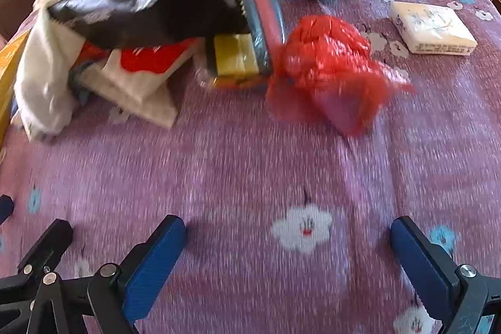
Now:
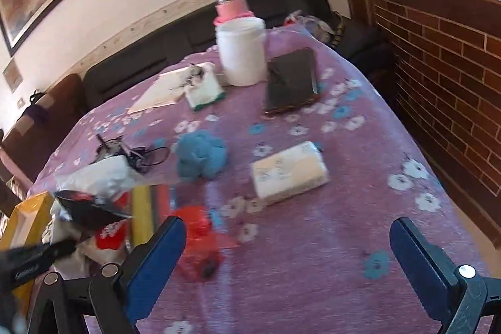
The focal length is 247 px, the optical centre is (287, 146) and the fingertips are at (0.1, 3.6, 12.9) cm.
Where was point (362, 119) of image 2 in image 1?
[490, 15]
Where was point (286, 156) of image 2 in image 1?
[435, 11]
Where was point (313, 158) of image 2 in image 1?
[461, 26]
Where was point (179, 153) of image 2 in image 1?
out of view
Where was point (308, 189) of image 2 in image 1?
[455, 55]
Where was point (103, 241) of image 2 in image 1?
[136, 58]
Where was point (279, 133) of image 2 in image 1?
out of view
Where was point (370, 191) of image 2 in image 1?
out of view
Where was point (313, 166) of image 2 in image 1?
[464, 33]
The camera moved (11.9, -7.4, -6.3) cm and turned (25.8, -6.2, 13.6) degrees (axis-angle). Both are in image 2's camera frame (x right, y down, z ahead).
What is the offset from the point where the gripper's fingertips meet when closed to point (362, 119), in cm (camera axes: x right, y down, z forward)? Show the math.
Match in image 1: (490, 15)
Lens distortion: too large to triangulate
Depth by eye: about 25.7 cm
Right of the camera: about 8.1 cm
Down from the camera: about -2.9 cm
Offset = (right, down, depth) - fingertips = (8.1, -2.9, 25.7) - (0.1, 3.6, 12.9) = (8.0, -6.5, 12.8) cm
Would closing now pinch that exact spot? no
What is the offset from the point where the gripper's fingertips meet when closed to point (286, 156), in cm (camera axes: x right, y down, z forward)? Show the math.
Match in image 1: (435, 11)
Lens distortion: too large to triangulate
Depth by eye: about 24.4 cm
Right of the camera = (x - centre x) * depth / focal length = (286 - 287) * 24.4 / 247 = -0.1 cm
Down from the camera = (y - centre y) * depth / focal length = (156 - 146) * 24.4 / 247 = 1.0 cm
Offset = (right, down, depth) - fingertips = (-0.1, 1.0, 24.4) - (0.1, 3.6, 12.9) = (-0.2, -2.6, 11.5) cm
Would closing now pinch that exact spot? no
